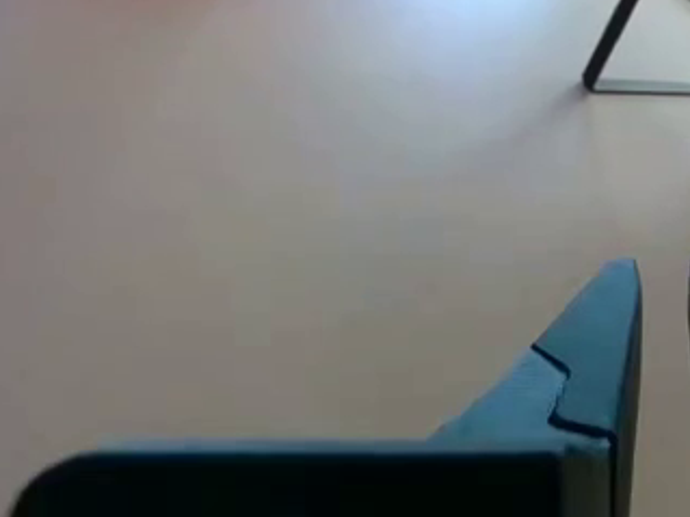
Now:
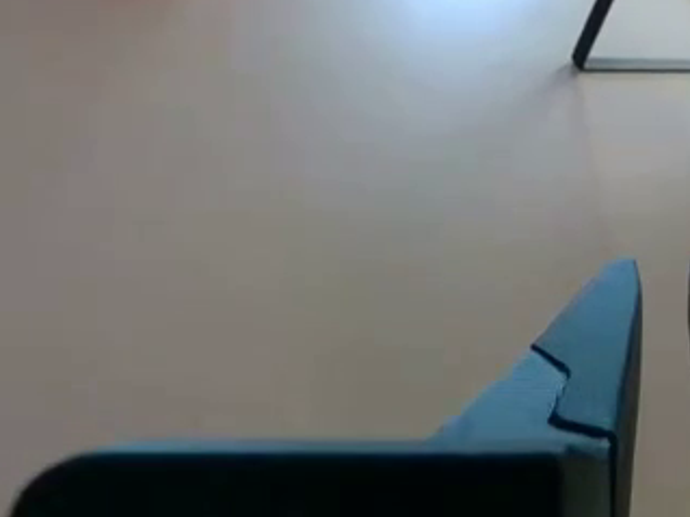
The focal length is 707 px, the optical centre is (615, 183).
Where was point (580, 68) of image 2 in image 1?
[590, 88]
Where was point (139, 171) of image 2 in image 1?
[166, 184]
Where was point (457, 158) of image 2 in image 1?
[471, 177]
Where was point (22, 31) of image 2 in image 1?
[54, 41]
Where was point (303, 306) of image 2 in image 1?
[323, 321]
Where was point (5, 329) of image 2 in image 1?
[39, 338]
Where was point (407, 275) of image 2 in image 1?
[423, 293]
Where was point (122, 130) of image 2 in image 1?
[149, 142]
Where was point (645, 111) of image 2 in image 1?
[653, 133]
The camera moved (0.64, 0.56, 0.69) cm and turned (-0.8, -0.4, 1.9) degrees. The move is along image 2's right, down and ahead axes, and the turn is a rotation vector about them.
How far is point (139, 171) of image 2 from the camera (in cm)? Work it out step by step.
Same point in image 1: (166, 184)
Lens distortion: small
With the camera's turn undone = (166, 184) rotated by (0.8, 0.4, -1.9) degrees = (173, 189)
Shift in x = 173 - 139 = 34 px
Pixels from centre = 173 - 615 = -442 px
Depth = (focal length · move right - pixels from centre · move ahead) / shift = (707 · 0.64 - (-442) · 0.69) / 34 = (452.48 - (-304.98)) / 34 = 757.46 / 34 = 22.3 cm
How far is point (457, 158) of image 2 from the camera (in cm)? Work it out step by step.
Same point in image 1: (471, 177)
Lens distortion: small
With the camera's turn undone = (471, 177) rotated by (0.8, 0.4, -1.9) degrees = (476, 172)
Shift in x = 476 - 457 = 19 px
Pixels from centre = 476 - 615 = -139 px
Depth = (focal length · move right - pixels from centre · move ahead) / shift = (707 · 0.64 - (-139) · 0.69) / 19 = (452.48 - (-95.91)) / 19 = 548.39 / 19 = 28.9 cm
